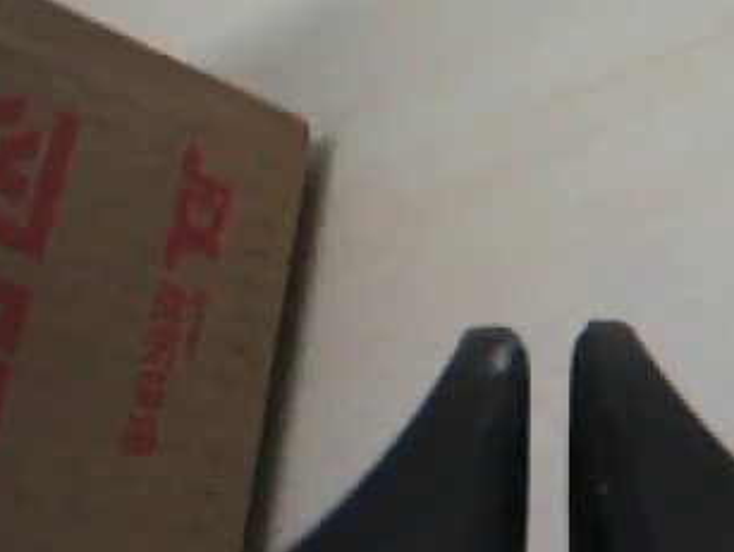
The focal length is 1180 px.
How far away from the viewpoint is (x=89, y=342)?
0.612 feet

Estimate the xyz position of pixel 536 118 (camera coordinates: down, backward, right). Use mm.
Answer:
(-27, -199, 29)

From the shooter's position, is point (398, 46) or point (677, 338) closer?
point (677, 338)

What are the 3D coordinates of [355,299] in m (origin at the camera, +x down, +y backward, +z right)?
(0.004, -0.218, -0.002)

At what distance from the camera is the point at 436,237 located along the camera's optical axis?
8.16 inches

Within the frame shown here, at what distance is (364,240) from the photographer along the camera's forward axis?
0.221 meters

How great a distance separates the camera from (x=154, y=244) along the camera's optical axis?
196 mm

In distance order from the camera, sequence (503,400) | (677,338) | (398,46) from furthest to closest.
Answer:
(398,46) > (677,338) > (503,400)

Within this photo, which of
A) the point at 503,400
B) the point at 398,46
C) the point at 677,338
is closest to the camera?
the point at 503,400

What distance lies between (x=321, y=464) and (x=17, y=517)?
52 mm

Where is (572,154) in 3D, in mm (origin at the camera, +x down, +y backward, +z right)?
(-20, -190, 34)

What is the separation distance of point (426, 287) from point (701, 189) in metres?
0.055

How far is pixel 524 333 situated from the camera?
18.6 centimetres

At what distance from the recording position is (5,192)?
0.584ft

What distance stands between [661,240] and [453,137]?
5.3 cm

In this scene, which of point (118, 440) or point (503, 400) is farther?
point (118, 440)

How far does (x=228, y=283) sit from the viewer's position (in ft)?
0.680

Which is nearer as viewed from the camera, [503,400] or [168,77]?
[503,400]

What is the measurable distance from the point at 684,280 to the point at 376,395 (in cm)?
6.2

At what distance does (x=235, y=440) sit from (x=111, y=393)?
0.086 feet

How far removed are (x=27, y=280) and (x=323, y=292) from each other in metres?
0.061

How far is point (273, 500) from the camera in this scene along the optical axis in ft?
0.710

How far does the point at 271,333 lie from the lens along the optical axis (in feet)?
0.703
